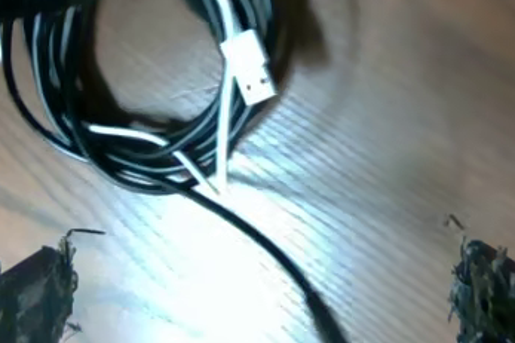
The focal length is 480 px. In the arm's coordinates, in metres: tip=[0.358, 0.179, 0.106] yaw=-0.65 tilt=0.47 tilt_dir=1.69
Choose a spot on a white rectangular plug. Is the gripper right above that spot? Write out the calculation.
White rectangular plug: at (256, 69)
Where the gripper would land: (344, 177)
Gap right in the picture: about -0.029 m
Gap up in the picture: about 0.046 m
Picture right, in the arm's axes = (cos(yaw), sin(yaw)) = (cos(-0.65), sin(-0.65)) = (0.796, -0.605)
Picture up, in the arm's axes = (-sin(yaw), cos(yaw)) = (0.605, 0.796)
Move = gap right * picture right + gap up * picture up = -0.029 * (0.796, -0.605) + 0.046 * (0.605, 0.796) = (0.005, 0.054) m
New position = tip + move = (0.358, 0.179) + (0.005, 0.054) = (0.363, 0.233) m
Distance to move = sqrt(0.005^2 + 0.054^2) = 0.054 m
Lined up (within 0.02 m)? 0.054 >= 0.02, so no
